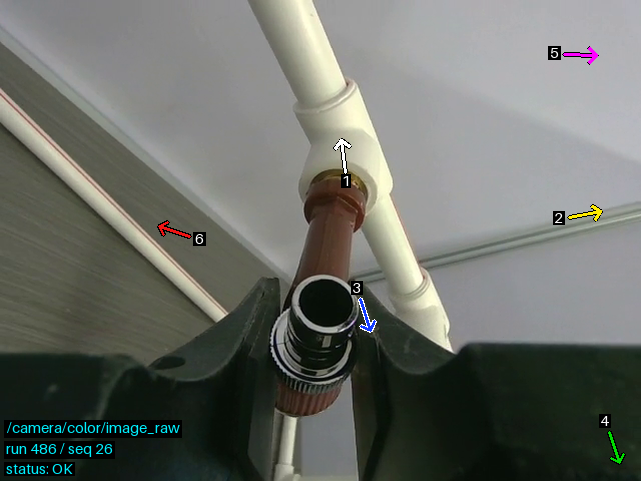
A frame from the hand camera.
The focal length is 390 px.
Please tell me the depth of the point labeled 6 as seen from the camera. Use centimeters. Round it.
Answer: 61
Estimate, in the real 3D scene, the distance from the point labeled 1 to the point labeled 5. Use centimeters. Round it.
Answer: 53
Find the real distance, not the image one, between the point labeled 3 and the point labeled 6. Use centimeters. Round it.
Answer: 58
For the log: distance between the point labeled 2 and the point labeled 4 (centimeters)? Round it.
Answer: 98
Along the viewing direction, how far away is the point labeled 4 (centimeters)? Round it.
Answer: 3
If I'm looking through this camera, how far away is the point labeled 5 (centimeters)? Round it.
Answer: 52
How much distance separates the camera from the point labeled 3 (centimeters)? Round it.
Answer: 10
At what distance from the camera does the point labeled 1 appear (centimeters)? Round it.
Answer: 19
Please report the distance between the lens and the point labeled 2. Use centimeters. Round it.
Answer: 82
